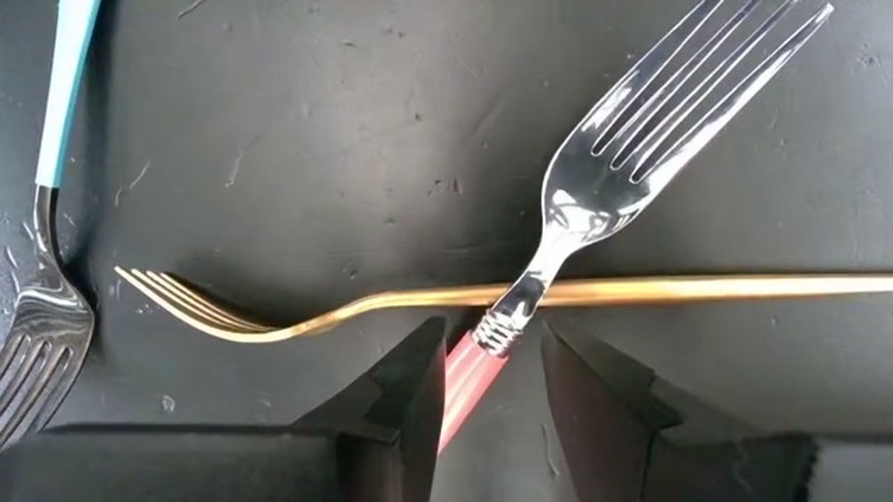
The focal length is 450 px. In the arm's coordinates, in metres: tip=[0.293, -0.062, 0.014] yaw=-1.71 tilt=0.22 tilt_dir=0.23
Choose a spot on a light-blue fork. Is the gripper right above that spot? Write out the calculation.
Light-blue fork: pixel (59, 126)
Spot straight below the gripper: (492, 332)
Error right in the image ≈ -0.115 m
Error up in the image ≈ 0.052 m
Image right, in the arm's axes = (cos(yaw), sin(yaw)) = (cos(-1.71), sin(-1.71)) = (-0.139, -0.990)
Image up, in the arm's axes = (-sin(yaw), cos(yaw)) = (0.990, -0.139)
Move = error right · image right + error up · image up = -0.115 · (-0.139, -0.990) + 0.052 · (0.990, -0.139) = (0.067, 0.107) m
New position = tip + move = (0.293, -0.062) + (0.067, 0.107) = (0.360, 0.045) m
Length of the move = √(0.067² + 0.107²) = 0.126 m
Lined up (within 0.02 m)? 0.126 ≥ 0.02, so no
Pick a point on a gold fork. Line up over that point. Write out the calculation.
Gold fork: pixel (349, 310)
Spot straight below the gripper: (492, 332)
Error right in the image ≈ -0.037 m
Error up in the image ≈ 0.003 m
Image right, in the arm's axes = (cos(yaw), sin(yaw)) = (cos(-1.71), sin(-1.71)) = (-0.139, -0.990)
Image up, in the arm's axes = (-sin(yaw), cos(yaw)) = (0.990, -0.139)
Move = error right · image right + error up · image up = -0.037 · (-0.139, -0.990) + 0.003 · (0.990, -0.139) = (0.008, 0.036) m
New position = tip + move = (0.293, -0.062) + (0.008, 0.036) = (0.301, -0.026) m
Length of the move = √(0.008² + 0.036²) = 0.037 m
Already lined up (within 0.02 m)? 0.037 ≥ 0.02, so no
